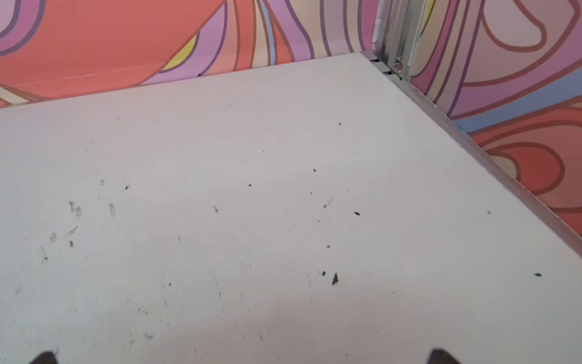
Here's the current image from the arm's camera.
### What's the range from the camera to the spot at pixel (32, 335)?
19.5 centimetres

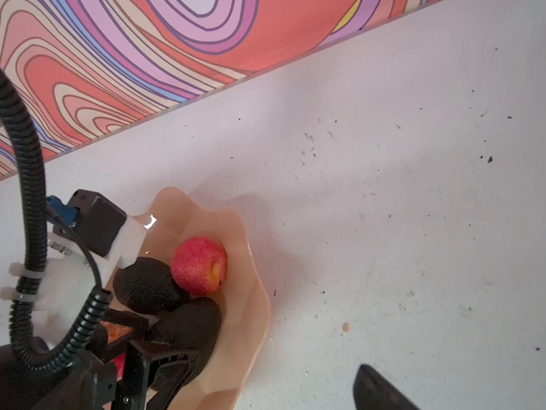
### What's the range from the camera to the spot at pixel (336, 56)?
45.4 centimetres

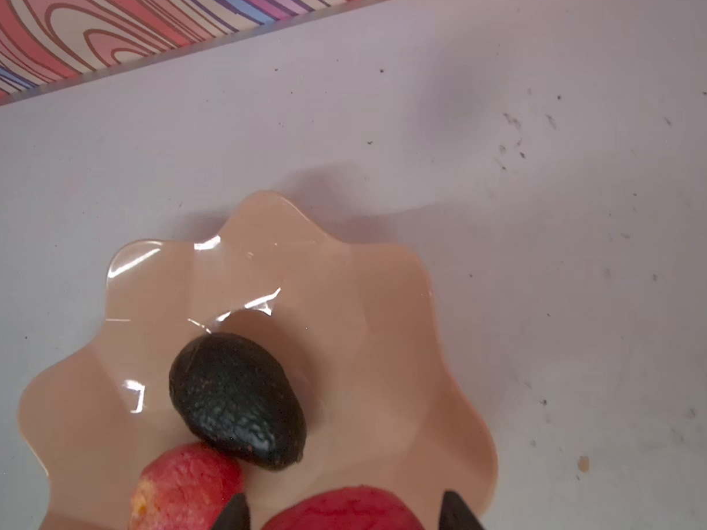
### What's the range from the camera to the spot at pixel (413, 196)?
29.8 centimetres

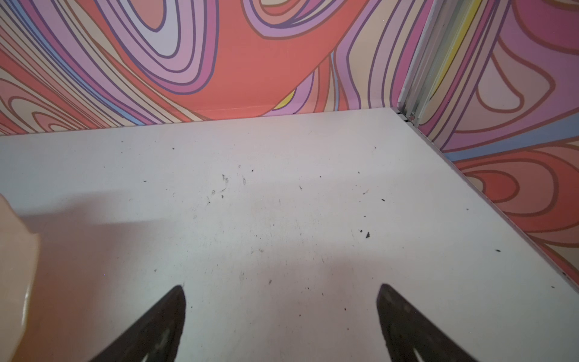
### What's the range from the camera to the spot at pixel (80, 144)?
34.2 centimetres

